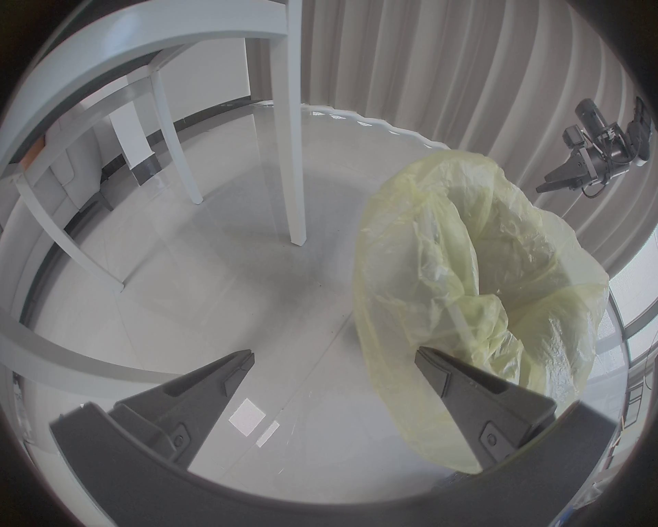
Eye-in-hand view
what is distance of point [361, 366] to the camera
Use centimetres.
27.2
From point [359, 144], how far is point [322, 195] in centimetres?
47.3
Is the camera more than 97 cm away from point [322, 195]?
nope
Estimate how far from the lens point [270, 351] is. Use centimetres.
27.4
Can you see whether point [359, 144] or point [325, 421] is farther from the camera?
point [359, 144]
